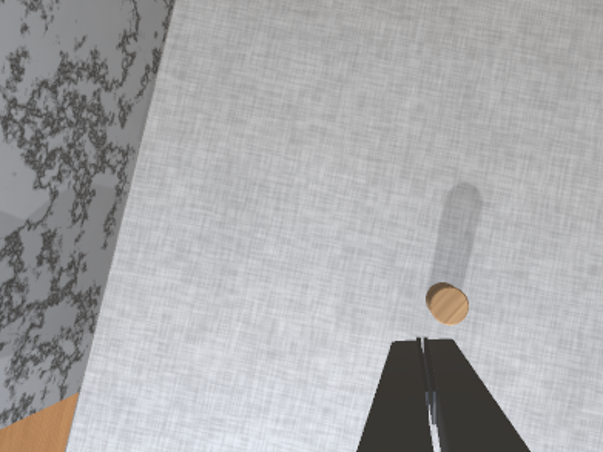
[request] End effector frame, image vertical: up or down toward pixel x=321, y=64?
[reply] up
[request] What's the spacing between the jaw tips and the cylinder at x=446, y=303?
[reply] roughly 0.189 m
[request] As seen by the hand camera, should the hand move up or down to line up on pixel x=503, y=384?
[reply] down
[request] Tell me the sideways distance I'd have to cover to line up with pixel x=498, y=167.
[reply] right by 0.078 m
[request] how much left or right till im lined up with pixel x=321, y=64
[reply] left by 0.046 m
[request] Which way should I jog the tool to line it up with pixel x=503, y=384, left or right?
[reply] right
